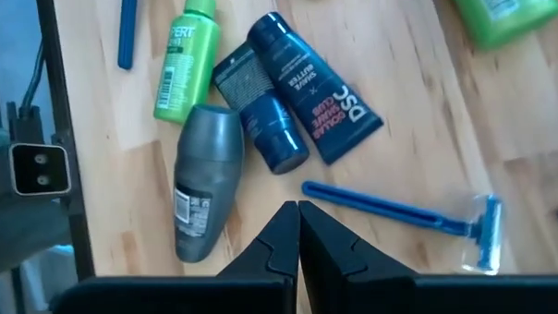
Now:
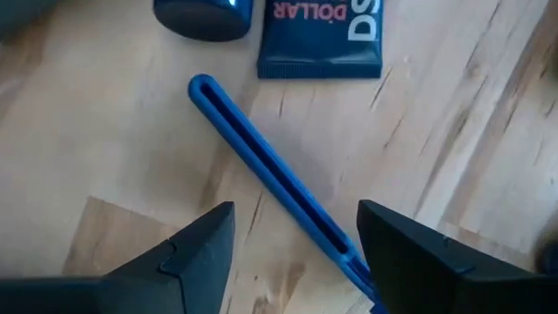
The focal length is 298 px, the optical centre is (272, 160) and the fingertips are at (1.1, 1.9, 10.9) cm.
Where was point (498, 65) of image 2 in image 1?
[442, 70]
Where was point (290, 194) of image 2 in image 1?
[383, 209]
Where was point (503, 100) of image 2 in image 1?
[461, 81]
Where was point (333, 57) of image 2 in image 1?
[354, 132]
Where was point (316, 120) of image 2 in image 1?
[369, 164]
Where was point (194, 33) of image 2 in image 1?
[291, 169]
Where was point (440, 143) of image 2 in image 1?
[445, 127]
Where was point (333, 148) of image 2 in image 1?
[388, 171]
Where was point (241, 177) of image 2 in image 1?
[353, 216]
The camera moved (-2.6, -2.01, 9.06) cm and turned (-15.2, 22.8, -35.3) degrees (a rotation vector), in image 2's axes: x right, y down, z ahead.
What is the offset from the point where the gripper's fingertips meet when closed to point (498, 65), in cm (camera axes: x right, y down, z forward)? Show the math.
Match in image 1: (442, 70)
Lens distortion: small
Corrected for the turn = (442, 70) rotated by (15.2, -22.8, 35.3) degrees = (360, 78)
Shift in x = 360 - 498 = -138 px
Pixels from centre = 360 - 272 = 88 px
Depth = (focal length * move right - pixels from centre * move ahead) / shift = (298 * (-2.6) - 88 * 9.06) / (-138) = (-774.8 - 797.28) / (-138) = -1572.08 / (-138) = 11.4 cm
Right of the camera ~ 8.8 cm
Down from the camera ~ -3.7 cm
Offset = (right, down, depth) - fingertips = (8.8, -3.7, 11.4) - (1.1, 1.9, 10.9) = (7.7, -5.6, 0.5) cm
If I closed now, would that point be between the fingertips? no
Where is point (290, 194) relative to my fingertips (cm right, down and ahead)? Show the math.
Match in image 1: (383, 209)
Lens distortion: small
Corrected for the turn = (383, 209) rotated by (15.2, -22.8, 35.3) degrees = (243, 149)
Shift in x = 243 - 290 = -47 px
Pixels from centre = 243 - 272 = -29 px
Depth = (focal length * move right - pixels from centre * move ahead) / shift = (298 * (-2.6) - (-29) * 9.06) / (-47) = (-774.8 - (-262.74)) / (-47) = -512.06 / (-47) = 10.9 cm
Right of the camera = (x - centre x) * depth / focal length = (290 - 272) * 10.9 / 298 = 0.7 cm
Down from the camera = (y - centre y) * depth / focal length = (194 - 160) * 10.9 / 298 = 1.2 cm
Offset = (right, down, depth) - fingertips = (0.7, 1.2, 10.9) - (1.1, 1.9, 10.9) = (-0.4, -0.7, 0.0) cm
If I closed now, would that point be between the fingertips? yes
